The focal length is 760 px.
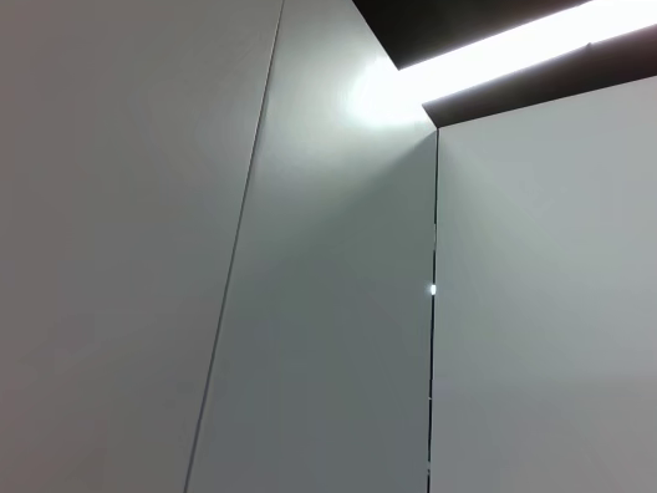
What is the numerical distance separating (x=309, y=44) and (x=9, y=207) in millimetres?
446

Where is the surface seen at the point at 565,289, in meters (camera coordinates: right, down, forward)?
(0.284, 0.052, 0.916)

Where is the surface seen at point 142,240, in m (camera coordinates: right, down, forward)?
(-0.130, -0.004, 0.531)

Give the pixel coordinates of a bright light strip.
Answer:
(559, 32)

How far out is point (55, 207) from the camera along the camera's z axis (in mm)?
470

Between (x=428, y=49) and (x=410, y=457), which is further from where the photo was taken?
(x=428, y=49)

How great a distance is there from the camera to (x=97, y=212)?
1.639 ft

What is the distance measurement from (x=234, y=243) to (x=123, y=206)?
0.127 meters

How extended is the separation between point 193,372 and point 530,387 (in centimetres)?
46.7

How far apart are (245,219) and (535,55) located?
2.185 meters

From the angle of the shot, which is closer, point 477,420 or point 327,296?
point 327,296

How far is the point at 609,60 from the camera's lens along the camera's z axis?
9.039ft

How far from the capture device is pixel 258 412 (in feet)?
2.027

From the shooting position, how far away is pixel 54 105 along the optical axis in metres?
0.482

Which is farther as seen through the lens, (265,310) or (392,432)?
(392,432)

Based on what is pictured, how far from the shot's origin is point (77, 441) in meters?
0.455

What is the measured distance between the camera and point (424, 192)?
1.047 metres

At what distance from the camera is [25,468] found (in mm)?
422
